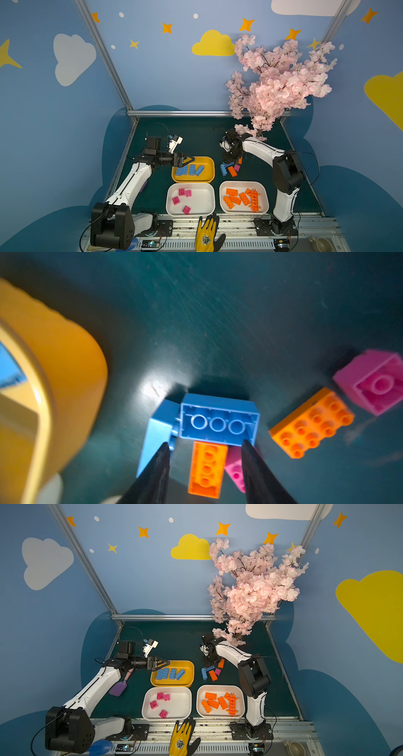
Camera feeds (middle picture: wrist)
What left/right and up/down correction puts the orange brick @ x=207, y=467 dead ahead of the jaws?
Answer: 0.6 centimeters to the right, 6.7 centimeters down
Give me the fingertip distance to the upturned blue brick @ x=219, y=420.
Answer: 3.6 centimeters
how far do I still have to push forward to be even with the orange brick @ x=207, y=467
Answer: 2.7 centimeters
